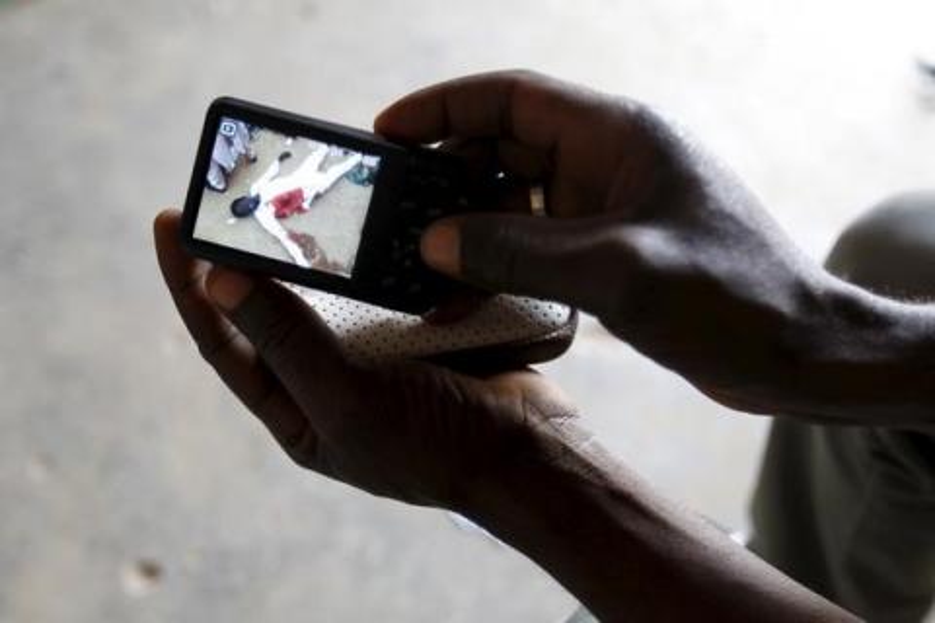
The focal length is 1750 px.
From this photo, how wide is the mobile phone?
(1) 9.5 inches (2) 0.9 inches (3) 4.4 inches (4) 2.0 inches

(4) 2.0 inches

